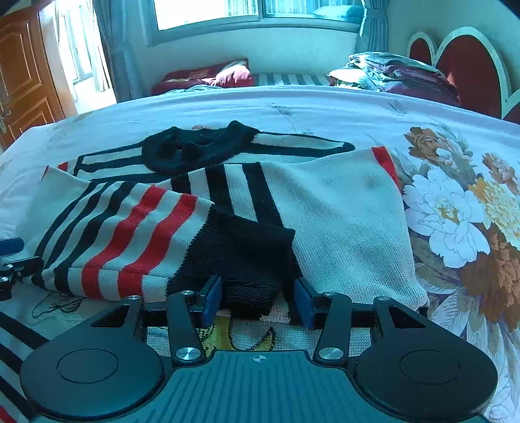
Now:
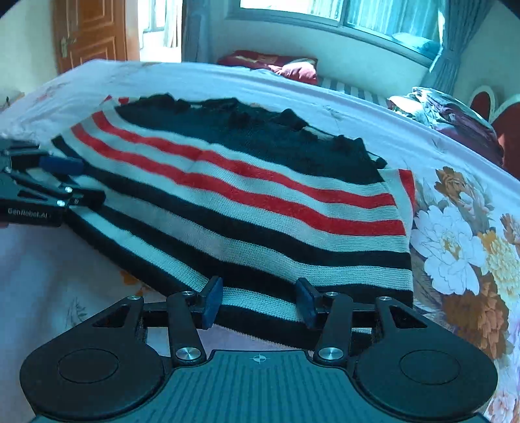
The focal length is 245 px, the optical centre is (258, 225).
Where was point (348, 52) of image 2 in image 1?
[275, 42]
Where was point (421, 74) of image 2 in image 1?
[352, 40]
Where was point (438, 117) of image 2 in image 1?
[383, 78]
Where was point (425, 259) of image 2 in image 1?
[428, 238]
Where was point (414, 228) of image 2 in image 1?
[406, 208]
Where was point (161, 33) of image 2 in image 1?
[90, 79]
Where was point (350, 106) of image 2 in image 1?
[295, 96]
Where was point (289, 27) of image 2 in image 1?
[211, 36]
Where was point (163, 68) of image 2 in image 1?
[97, 117]
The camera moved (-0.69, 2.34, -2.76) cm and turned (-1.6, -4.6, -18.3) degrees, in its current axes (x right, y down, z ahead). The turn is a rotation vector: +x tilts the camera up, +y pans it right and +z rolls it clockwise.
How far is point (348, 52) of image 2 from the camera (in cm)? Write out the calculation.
Same point in image 1: (275, 42)
Lens distortion: too large to triangulate
Depth by eye ≈ 134.6 cm
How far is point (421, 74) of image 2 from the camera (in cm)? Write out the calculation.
Same point in image 1: (352, 40)
Lens distortion: too large to triangulate
Depth by eye ≈ 123.5 cm
